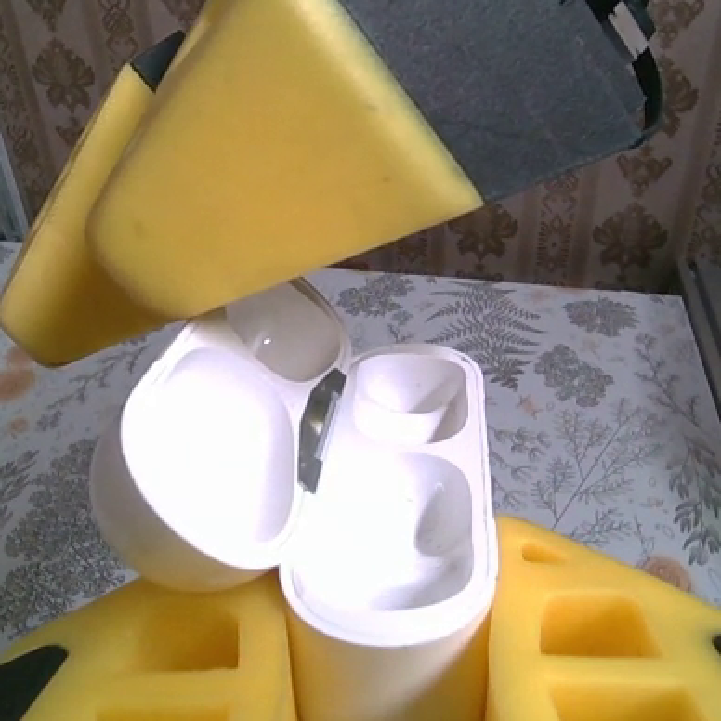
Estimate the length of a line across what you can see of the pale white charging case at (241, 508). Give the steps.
True span ≈ 3.9 cm
Edges: (93, 508), (491, 508)
Apparent span = 491 − 93 = 398 px
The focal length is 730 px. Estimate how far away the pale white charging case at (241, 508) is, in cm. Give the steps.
Depth = focal length × true span ÷ apparent span = 730 × 3.9 ÷ 398 = 7.2 cm
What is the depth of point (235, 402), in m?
0.076
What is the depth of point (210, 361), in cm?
7.6
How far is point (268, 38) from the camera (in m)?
0.070
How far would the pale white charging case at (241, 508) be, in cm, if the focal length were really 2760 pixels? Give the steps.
Depth = focal length × true span ÷ apparent span = 2760 × 3.9 ÷ 398 = 27.0 cm
